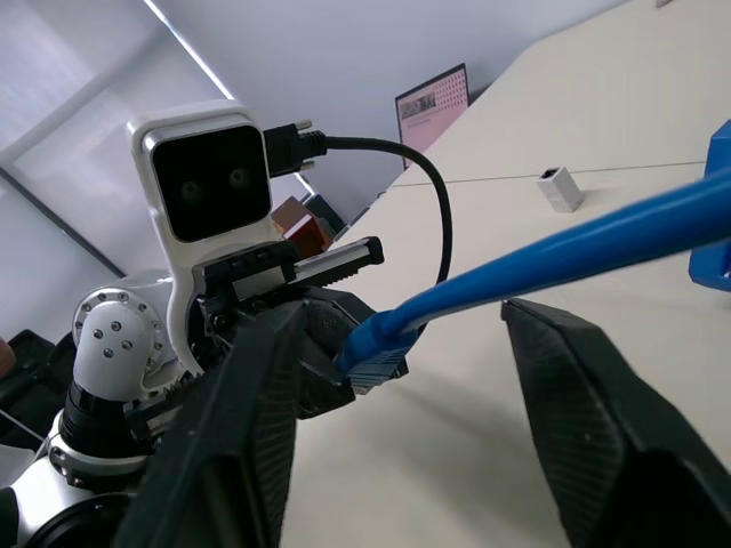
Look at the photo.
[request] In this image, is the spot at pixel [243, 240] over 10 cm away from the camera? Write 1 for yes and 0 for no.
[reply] 1
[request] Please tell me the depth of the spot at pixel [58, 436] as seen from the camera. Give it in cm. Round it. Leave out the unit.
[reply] 27
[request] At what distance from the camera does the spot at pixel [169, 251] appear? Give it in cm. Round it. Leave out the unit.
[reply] 17
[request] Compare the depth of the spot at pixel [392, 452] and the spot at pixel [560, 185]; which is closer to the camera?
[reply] spot at pixel [392, 452]
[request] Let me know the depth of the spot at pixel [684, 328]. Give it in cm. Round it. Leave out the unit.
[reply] 22
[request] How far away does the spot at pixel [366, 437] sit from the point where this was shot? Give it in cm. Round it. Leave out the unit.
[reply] 31
